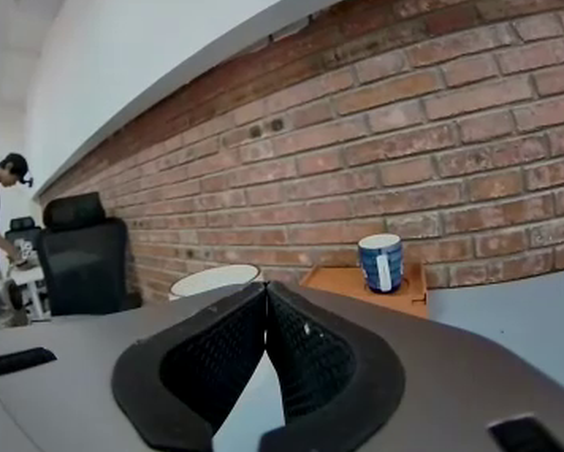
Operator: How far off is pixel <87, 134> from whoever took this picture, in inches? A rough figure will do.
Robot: about 36 inches
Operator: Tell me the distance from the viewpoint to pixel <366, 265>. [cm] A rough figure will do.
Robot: about 42 centimeters
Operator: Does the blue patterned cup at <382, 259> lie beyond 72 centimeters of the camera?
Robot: no
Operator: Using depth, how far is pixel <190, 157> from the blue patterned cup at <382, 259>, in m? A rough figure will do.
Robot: about 0.66 meters
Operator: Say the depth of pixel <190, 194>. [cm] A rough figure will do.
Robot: about 79 centimeters
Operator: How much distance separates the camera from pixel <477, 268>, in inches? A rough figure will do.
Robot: about 17 inches
